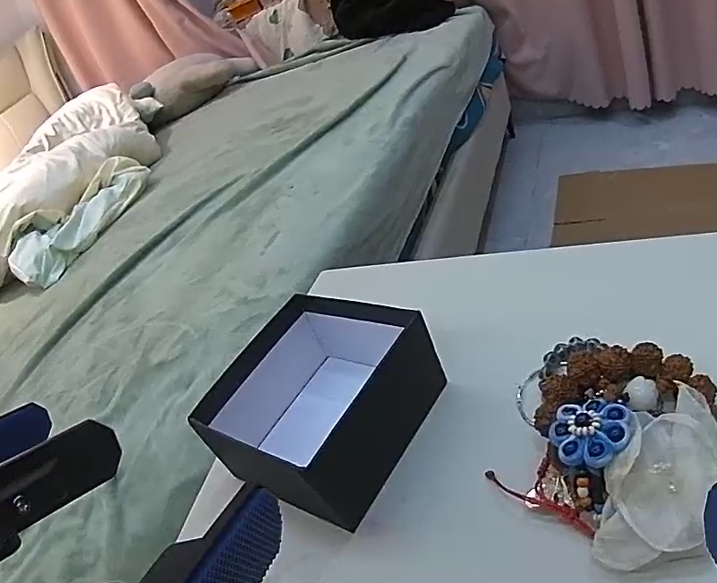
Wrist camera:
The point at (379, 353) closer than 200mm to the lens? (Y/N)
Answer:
N.
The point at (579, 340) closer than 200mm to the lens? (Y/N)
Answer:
N.
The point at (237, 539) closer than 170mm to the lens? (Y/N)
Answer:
Y.
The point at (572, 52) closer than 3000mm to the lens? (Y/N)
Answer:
Y.
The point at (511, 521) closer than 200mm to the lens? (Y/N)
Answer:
N.
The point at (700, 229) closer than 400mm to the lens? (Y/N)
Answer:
N.
